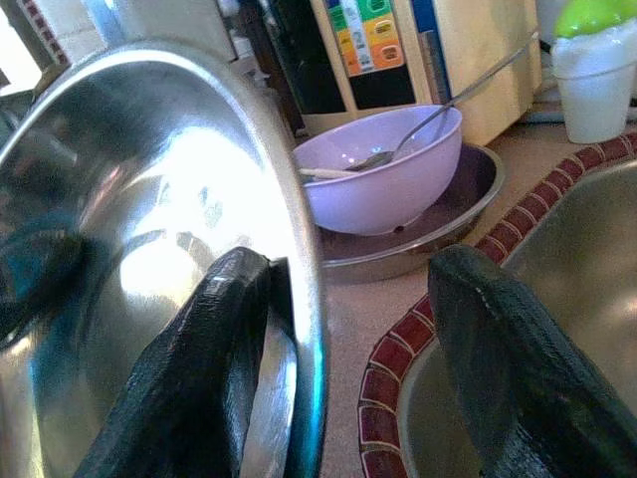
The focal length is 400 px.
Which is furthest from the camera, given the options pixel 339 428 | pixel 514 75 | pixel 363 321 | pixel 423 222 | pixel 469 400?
pixel 514 75

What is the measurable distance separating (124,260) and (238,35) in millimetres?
308

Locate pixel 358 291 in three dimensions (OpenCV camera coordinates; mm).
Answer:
(26, 36, 248)

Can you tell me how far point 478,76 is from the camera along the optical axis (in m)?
0.301

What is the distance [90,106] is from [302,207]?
3.98 inches

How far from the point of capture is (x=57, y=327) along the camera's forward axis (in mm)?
153

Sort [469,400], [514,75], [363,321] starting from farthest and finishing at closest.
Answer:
[514,75], [363,321], [469,400]

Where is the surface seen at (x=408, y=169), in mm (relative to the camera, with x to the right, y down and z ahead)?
(54, -37, 236)

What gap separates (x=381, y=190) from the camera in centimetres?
23.8

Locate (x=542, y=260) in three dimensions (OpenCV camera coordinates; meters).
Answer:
(0.155, 0.019, 0.272)

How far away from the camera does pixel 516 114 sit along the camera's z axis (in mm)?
338

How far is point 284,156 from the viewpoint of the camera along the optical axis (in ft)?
0.269

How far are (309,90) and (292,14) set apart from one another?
0.236ft

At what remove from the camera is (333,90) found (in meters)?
0.387

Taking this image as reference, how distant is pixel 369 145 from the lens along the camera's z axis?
0.338 metres

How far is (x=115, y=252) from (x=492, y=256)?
0.205 m

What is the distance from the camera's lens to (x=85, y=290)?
160 mm

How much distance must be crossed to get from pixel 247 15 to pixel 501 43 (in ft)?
0.784

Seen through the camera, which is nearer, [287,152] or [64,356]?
[287,152]

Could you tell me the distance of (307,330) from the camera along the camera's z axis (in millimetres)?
70

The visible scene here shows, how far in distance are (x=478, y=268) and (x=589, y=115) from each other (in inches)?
11.26

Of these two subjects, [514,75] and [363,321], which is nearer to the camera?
[363,321]

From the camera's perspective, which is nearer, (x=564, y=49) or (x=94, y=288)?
(x=94, y=288)
